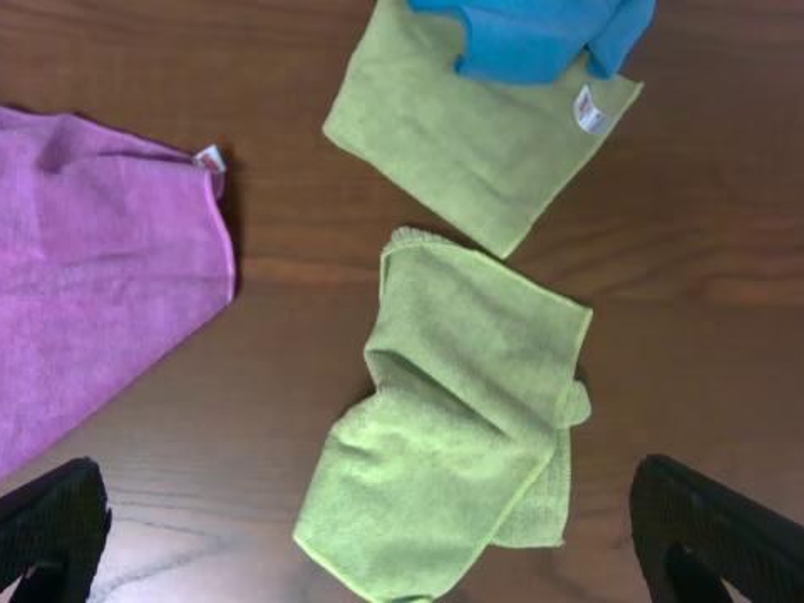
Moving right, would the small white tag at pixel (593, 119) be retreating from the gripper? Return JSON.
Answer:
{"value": true}
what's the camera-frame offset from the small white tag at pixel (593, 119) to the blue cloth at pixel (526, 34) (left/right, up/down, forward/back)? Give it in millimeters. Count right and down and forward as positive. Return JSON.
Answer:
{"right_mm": -63, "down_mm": -47, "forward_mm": -38}
